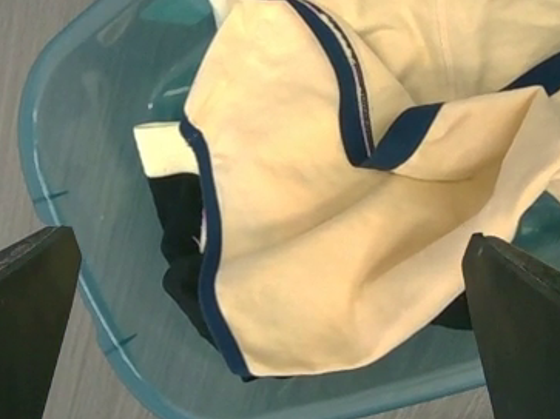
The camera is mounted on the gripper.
> Find the distance between pixel 107,42 and the camera.
around 36.9 cm
> Pixel 224,273 is how far from the camera?
around 29.8 cm
> How far is pixel 224,273 away from pixel 374,117?
around 9.5 cm
